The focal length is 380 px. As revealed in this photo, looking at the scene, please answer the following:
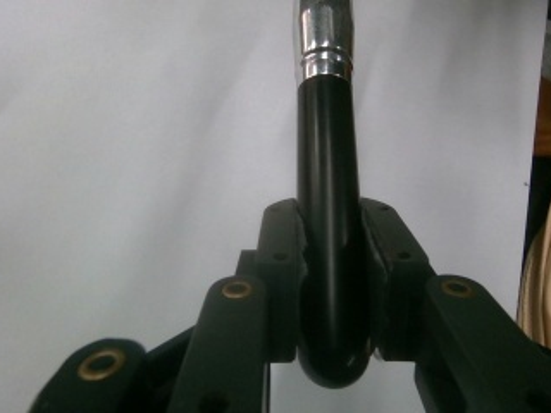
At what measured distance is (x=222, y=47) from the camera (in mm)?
226

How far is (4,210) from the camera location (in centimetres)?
16.7

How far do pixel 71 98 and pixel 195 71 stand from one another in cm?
6.6

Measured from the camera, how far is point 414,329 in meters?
0.074

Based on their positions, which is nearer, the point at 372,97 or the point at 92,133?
the point at 92,133

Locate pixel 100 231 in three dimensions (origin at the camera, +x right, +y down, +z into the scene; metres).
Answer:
(-0.077, 0.011, 0.168)

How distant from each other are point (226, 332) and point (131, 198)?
0.133 metres

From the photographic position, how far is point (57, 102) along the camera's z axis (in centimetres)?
19.5

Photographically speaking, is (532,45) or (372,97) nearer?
(372,97)

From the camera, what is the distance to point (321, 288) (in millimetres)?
86

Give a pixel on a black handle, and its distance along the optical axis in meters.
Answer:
(331, 214), 0.091 meters

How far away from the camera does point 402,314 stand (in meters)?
0.073

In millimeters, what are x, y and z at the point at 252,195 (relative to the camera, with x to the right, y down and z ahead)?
(-11, -5, 184)

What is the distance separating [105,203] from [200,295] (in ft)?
0.202

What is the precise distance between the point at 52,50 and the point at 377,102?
18.6 centimetres

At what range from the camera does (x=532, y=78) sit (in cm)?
24.6

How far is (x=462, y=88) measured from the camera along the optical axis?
0.767 feet

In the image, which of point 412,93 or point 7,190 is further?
point 412,93
